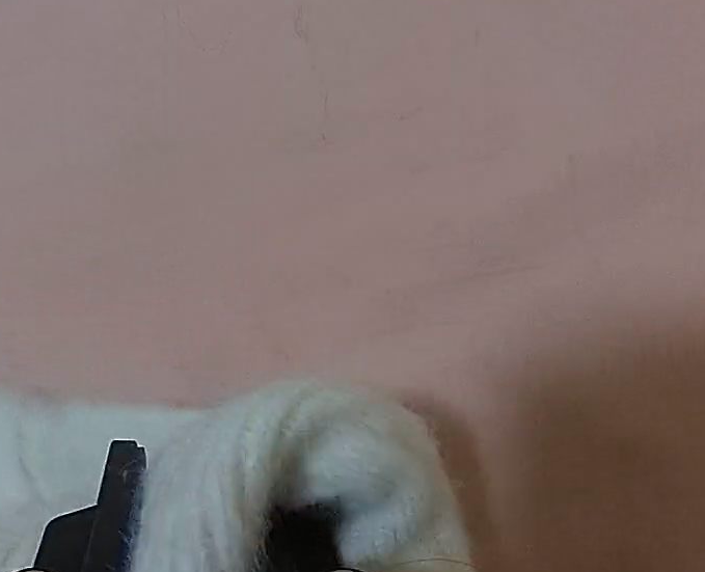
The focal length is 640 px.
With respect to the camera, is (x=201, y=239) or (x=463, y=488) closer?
(x=463, y=488)

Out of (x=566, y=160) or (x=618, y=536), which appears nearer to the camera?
(x=618, y=536)

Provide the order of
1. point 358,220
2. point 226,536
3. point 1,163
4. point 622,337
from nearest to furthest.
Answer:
point 226,536 < point 622,337 < point 358,220 < point 1,163

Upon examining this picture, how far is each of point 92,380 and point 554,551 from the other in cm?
10.9

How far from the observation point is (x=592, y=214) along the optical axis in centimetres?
11.9

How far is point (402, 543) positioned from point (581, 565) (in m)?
0.033

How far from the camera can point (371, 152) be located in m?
0.139

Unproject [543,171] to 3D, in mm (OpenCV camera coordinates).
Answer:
(39, -23, 124)

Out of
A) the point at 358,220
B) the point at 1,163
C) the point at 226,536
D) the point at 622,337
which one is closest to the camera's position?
the point at 226,536

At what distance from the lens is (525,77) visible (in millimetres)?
132

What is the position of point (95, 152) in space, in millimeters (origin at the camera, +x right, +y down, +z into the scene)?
(-72, -39, 169)

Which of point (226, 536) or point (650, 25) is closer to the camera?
point (226, 536)

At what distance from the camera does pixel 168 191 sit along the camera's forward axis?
154mm

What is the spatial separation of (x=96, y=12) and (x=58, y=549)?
18.3 cm

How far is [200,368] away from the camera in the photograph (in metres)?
0.135

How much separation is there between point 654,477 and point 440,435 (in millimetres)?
41

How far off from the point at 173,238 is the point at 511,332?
8.2 centimetres

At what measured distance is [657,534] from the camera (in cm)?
9.6

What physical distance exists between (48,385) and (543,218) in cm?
12.3

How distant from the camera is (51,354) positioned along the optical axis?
15.0cm

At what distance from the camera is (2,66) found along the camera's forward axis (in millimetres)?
205

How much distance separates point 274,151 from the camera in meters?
0.148

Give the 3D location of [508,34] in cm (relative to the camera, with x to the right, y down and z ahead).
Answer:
(3.8, -5.7, 13.7)
